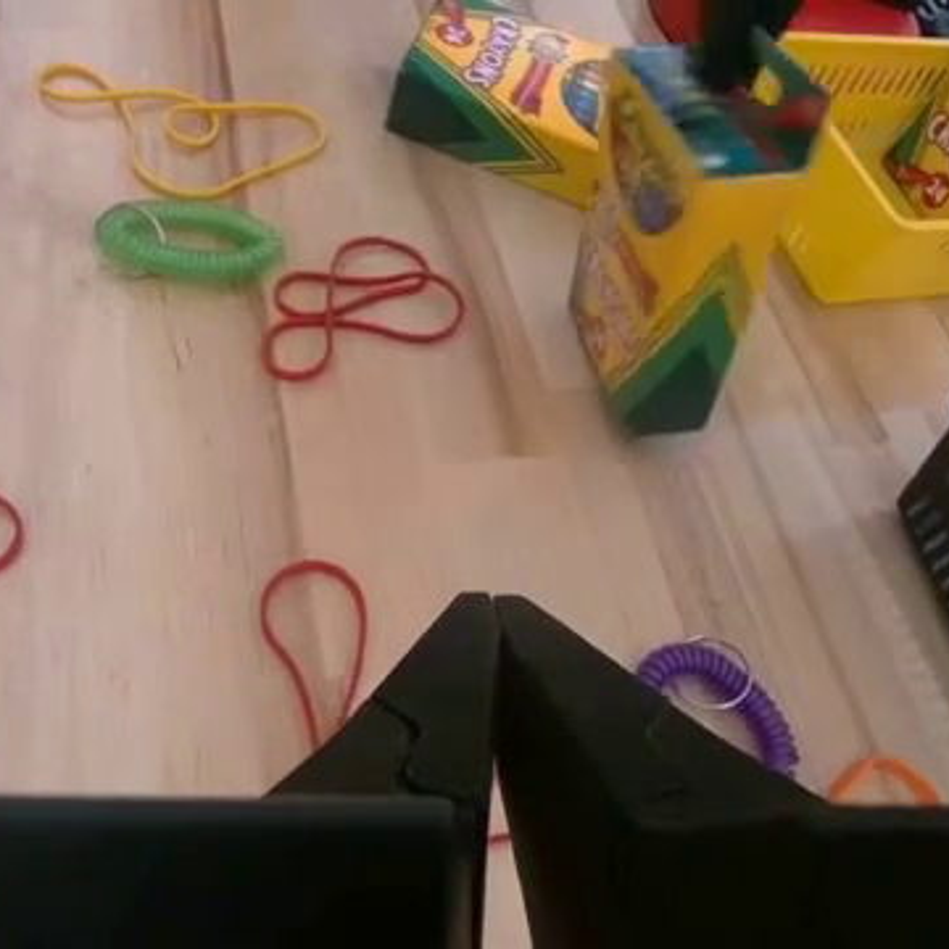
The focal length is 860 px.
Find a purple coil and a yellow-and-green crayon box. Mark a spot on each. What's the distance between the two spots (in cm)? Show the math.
Purple coil: pixel (684, 660), depth ~ 25.4 cm
Yellow-and-green crayon box: pixel (707, 148), depth ~ 22.0 cm
Gap in the image plane ~ 13.9 cm
Depth gap = 25.4 - 22.0 = 3.4 cm
Total distance = sqrt(gap in the image plane**2 + depth gap**2) = sqrt(13.9**2 + 3.4**2) = 14.3 cm
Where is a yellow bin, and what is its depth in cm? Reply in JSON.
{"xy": [871, 254], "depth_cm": 32.6}
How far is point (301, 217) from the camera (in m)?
0.319
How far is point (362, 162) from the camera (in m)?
0.342
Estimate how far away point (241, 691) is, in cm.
22.7
